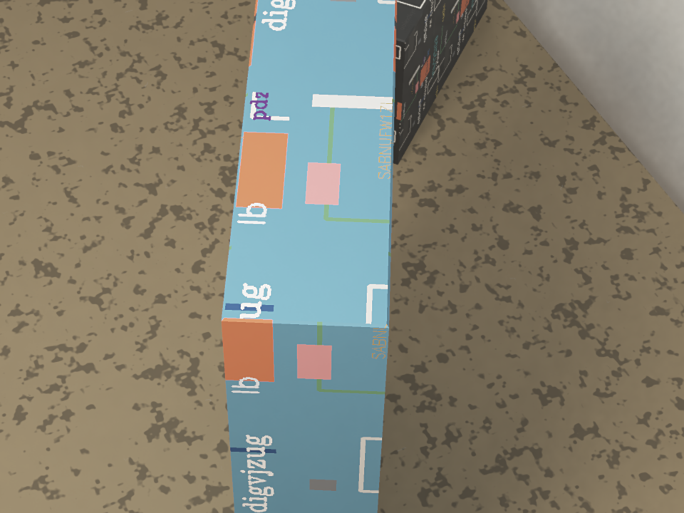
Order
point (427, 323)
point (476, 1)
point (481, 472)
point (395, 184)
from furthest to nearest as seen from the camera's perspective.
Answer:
point (476, 1) → point (395, 184) → point (427, 323) → point (481, 472)

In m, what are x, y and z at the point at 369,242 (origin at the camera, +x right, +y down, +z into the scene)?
(0.009, -0.005, 0.530)

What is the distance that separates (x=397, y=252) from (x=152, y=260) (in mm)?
143

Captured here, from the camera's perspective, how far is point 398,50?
91.3 cm

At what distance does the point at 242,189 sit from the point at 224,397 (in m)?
0.346

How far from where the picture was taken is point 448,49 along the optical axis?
101.0cm

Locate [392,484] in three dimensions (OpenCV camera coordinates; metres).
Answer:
(0.027, 0.119, 0.841)

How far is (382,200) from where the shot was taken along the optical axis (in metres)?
0.542

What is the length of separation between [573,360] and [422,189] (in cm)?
15.0

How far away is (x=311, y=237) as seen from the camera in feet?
1.741

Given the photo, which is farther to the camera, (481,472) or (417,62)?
(417,62)

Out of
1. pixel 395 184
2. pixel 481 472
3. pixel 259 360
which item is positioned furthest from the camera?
pixel 395 184

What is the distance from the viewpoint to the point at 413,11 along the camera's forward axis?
0.922 metres

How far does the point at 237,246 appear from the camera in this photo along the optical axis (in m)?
0.528

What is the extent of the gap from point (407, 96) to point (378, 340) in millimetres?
455

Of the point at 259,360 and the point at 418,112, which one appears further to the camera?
the point at 418,112

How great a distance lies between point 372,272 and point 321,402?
5.1 cm

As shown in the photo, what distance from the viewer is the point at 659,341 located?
902mm

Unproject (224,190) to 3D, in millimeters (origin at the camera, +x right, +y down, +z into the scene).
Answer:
(-71, -40, 970)

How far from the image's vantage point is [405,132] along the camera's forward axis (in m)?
0.976

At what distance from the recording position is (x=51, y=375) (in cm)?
88.1

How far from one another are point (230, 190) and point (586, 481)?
28.1 cm
